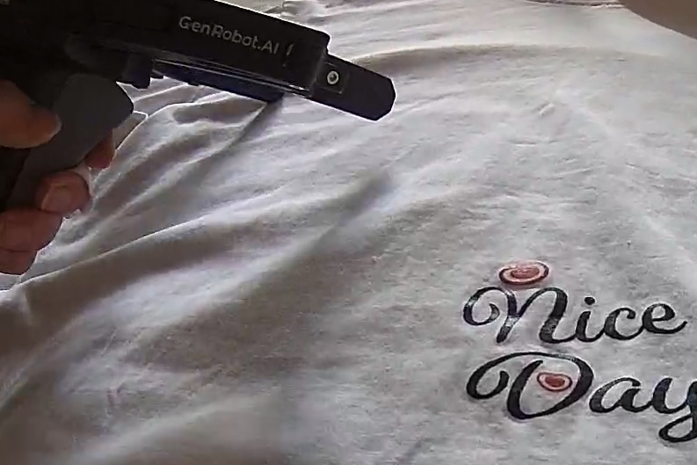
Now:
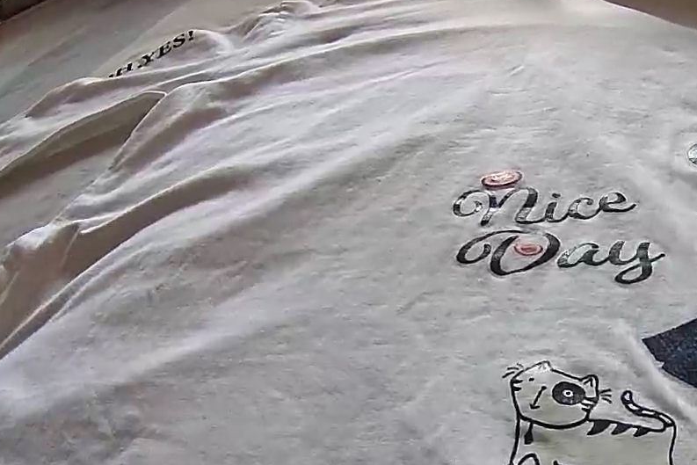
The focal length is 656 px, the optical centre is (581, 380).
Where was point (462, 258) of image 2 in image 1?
[473, 391]
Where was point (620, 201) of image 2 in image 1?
[668, 317]
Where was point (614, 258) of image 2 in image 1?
[659, 404]
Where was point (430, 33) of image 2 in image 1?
[445, 51]
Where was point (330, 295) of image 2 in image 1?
[314, 429]
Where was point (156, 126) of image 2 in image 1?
[131, 158]
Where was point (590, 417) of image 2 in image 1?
out of view
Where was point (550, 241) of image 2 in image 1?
[581, 370]
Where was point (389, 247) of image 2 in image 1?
[385, 365]
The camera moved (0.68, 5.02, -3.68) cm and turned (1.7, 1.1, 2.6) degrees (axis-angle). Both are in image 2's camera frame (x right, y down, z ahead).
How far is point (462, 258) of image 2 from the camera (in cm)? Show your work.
Match in image 1: (473, 391)
Lens distortion: small
Corrected for the turn = (473, 391) rotated by (-1.7, -1.1, -2.6) degrees = (461, 416)
Shift in y = 416 - 258 = 158 px
Pixels from centre = 416 - 380 = 36 px
Depth = (focal length * move down - pixels from centre * move ahead) / shift = (656 * 5.02 - 36 * (-3.68)) / 158 = (3293.12 - (-132.48)) / 158 = 3425.6 / 158 = 21.7 cm
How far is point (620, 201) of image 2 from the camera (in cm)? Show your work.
Match in image 1: (668, 317)
Lens distortion: small
Corrected for the turn = (668, 317) rotated by (-1.7, -1.1, -2.6) degrees = (653, 333)
Shift in y = 333 - 201 = 132 px
Pixels from centre = 333 - 380 = -47 px
Depth = (focal length * move down - pixels from centre * move ahead) / shift = (656 * 5.02 - (-47) * (-3.68)) / 132 = (3293.12 - 172.96) / 132 = 3120.16 / 132 = 23.6 cm
